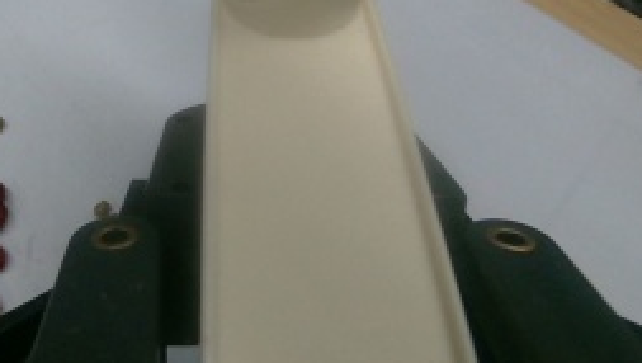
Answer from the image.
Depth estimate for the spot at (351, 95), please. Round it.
9 centimeters.
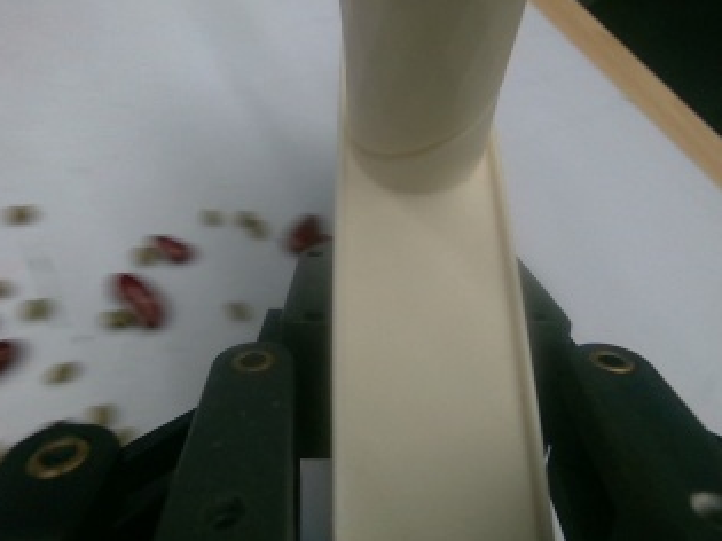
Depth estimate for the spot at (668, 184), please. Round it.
24 centimeters.
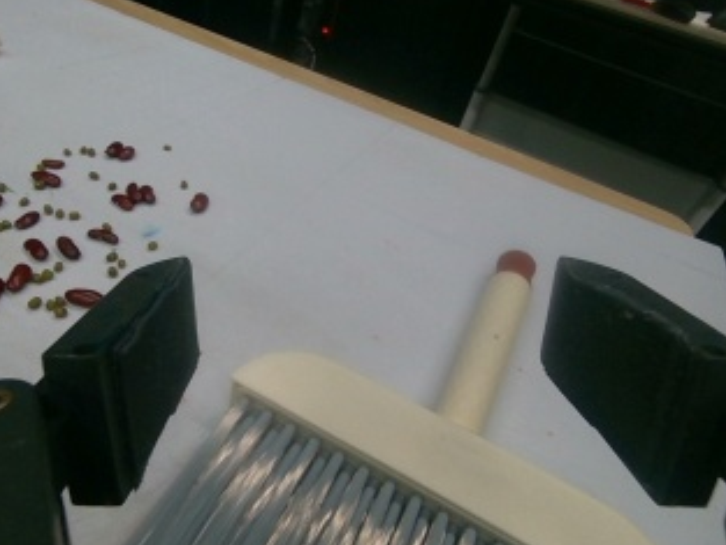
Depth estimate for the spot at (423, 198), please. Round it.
37 centimeters.
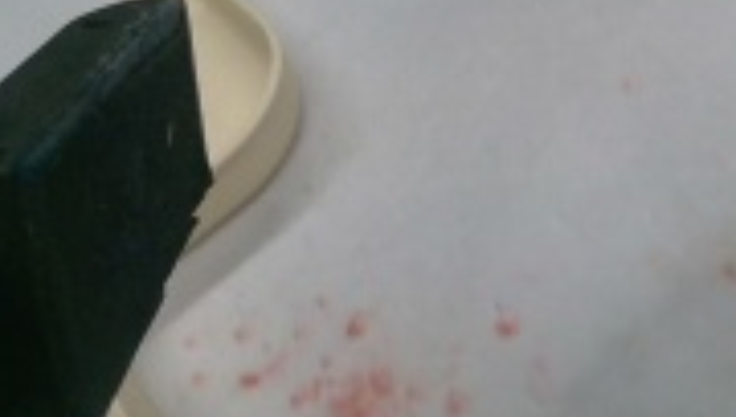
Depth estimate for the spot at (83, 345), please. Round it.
8 centimeters.
